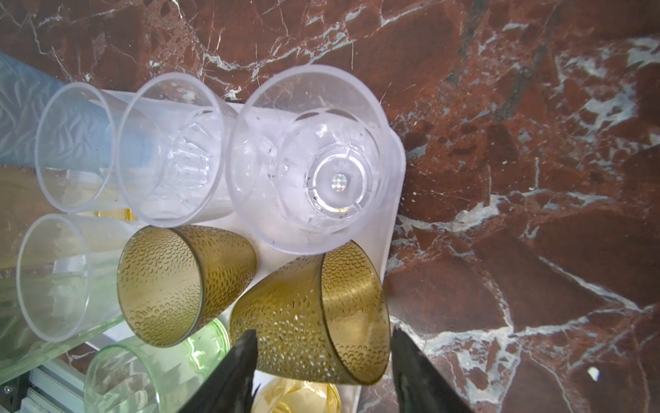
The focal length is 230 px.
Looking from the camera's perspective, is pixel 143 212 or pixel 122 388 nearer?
pixel 143 212

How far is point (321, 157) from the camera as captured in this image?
7.54 inches

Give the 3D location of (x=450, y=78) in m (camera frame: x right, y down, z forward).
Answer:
(0.099, -0.092, 0.176)

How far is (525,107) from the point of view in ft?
0.533

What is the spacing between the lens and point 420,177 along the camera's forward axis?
18.1 cm

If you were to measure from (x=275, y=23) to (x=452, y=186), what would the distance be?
8.31 inches

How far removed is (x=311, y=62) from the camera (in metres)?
0.210

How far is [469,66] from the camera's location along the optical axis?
0.567 feet

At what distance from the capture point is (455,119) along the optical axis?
0.175 m

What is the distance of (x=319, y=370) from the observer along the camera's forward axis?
113mm

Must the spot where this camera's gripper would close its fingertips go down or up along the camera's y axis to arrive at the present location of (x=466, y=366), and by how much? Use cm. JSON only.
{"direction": "down", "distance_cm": 5.7}

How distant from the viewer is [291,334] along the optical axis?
117mm

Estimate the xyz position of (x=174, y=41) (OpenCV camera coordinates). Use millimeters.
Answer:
(-161, -173, 257)

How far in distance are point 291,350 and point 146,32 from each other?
1.159 feet

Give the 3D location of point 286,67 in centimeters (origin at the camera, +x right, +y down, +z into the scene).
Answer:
(-3.3, -12.3, 21.7)

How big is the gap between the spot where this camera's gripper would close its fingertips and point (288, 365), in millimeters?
43

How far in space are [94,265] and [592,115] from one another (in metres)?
0.345

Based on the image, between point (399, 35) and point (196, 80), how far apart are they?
159mm

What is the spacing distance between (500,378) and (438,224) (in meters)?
0.108

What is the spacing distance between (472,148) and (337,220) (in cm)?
11.2

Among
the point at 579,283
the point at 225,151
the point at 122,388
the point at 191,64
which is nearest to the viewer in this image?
the point at 225,151

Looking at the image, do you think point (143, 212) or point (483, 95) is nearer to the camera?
point (143, 212)

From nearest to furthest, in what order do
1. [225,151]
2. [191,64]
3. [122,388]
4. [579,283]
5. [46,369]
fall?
[225,151], [579,283], [122,388], [191,64], [46,369]

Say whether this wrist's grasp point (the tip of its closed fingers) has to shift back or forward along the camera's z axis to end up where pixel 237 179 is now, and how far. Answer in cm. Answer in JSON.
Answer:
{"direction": "forward", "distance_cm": 3.1}

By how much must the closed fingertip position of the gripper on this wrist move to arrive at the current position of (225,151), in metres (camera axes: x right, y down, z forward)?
(-0.049, -0.078, 0.028)

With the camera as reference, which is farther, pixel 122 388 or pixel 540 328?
pixel 122 388

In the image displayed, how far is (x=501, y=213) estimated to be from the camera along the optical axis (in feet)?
0.543
